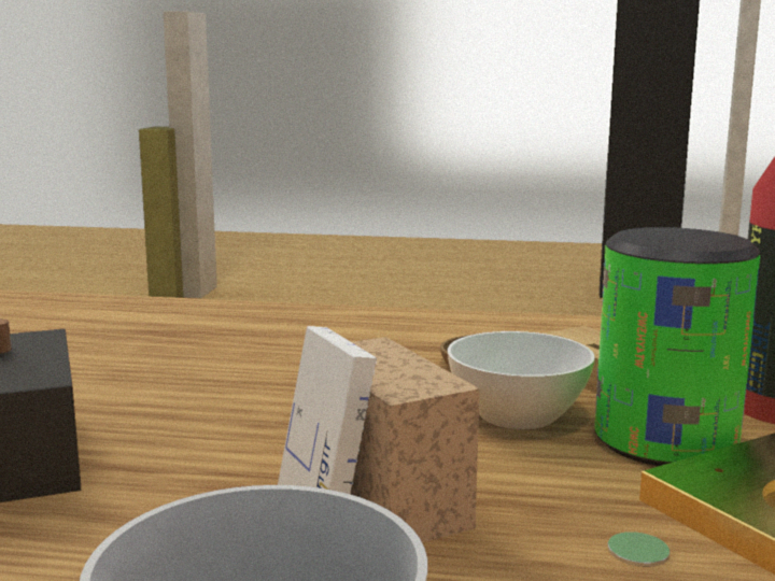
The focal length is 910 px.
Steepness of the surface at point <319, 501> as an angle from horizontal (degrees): 86
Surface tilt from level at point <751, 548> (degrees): 90
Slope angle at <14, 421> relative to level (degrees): 90
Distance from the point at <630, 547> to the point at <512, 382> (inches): 5
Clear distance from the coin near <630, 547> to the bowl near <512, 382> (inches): 4
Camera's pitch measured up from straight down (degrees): 76
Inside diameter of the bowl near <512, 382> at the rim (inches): 3
